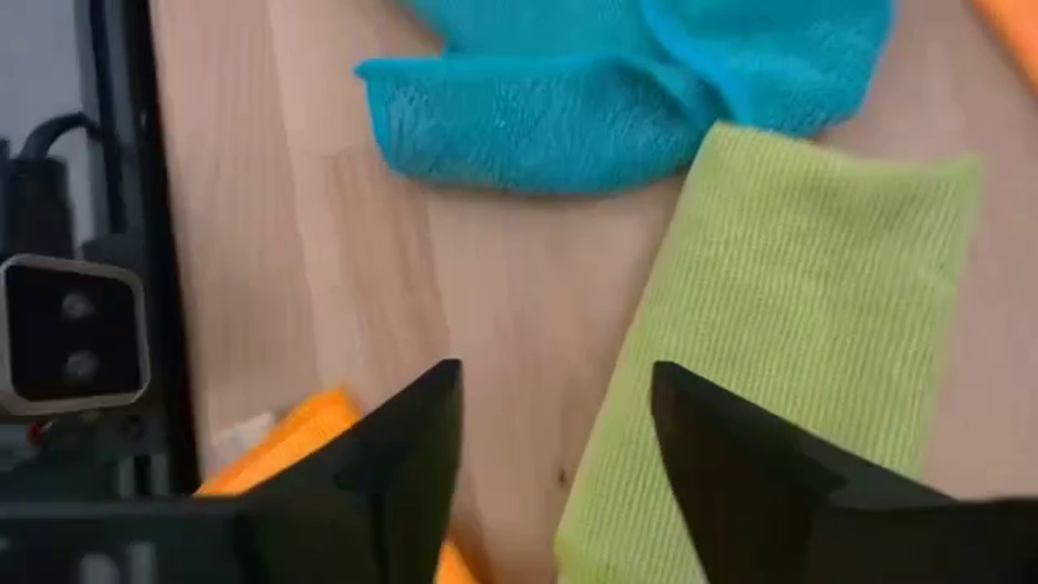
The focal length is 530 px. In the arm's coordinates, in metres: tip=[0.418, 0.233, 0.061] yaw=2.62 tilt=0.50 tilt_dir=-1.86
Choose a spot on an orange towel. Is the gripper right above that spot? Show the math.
Orange towel: at (326, 414)
Spot straight below the gripper: (574, 374)
Gap right in the image ≈ -0.082 m
Gap up in the image ≈ -0.014 m
Image right, in the arm's axes = (cos(yaw), sin(yaw)) = (cos(2.62), sin(2.62)) = (-0.867, 0.498)
Image up, in the arm's axes = (-sin(yaw), cos(yaw)) = (-0.498, -0.867)
Move = gap right × image right + gap up × image up = -0.082 × (-0.867, 0.498) + (-0.014) × (-0.498, -0.867) = (0.078, -0.029) m
Target = tip + move = (0.418, 0.233) + (0.078, -0.029) = (0.496, 0.204) m
Distance to move = √(0.078² + (-0.029)²) = 0.083 m
Lined up (within 0.02 m)? 0.083 ≥ 0.02, so no
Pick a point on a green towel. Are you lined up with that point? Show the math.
Green towel: at (798, 299)
Spot straight below the gripper: (574, 374)
Gap right in the image ≈ 0.063 m
Gap up in the image ≈ 0.021 m
Image right, in the arm's axes = (cos(yaw), sin(yaw)) = (cos(2.62), sin(2.62)) = (-0.867, 0.498)
Image up, in the arm's axes = (-sin(yaw), cos(yaw)) = (-0.498, -0.867)
Move = gap right × image right + gap up × image up = 0.063 × (-0.867, 0.498) + 0.021 × (-0.498, -0.867) = (-0.065, 0.013) m
Target = tip + move = (0.418, 0.233) + (-0.065, 0.013) = (0.353, 0.246) m
Distance to move = √((-0.065)² + 0.013²) = 0.066 m
Lined up (within 0.02 m)? 0.066 ≥ 0.02, so no
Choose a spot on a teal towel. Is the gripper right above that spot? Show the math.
Teal towel: at (568, 103)
Spot straight below the gripper: (574, 374)
Gap right in the image ≈ 0.000 m
Gap up in the image ≈ 0.088 m
Image right, in the arm's axes = (cos(yaw), sin(yaw)) = (cos(2.62), sin(2.62)) = (-0.867, 0.498)
Image up, in the arm's axes = (-sin(yaw), cos(yaw)) = (-0.498, -0.867)
Move = gap right × image right + gap up × image up = 0.000 × (-0.867, 0.498) + 0.088 × (-0.498, -0.867) = (-0.044, -0.076) m
Target = tip + move = (0.418, 0.233) + (-0.044, -0.076) = (0.374, 0.157) m
Distance to move = √((-0.044)² + (-0.076)²) = 0.088 m
Lined up (within 0.02 m)? 0.088 ≥ 0.02, so no
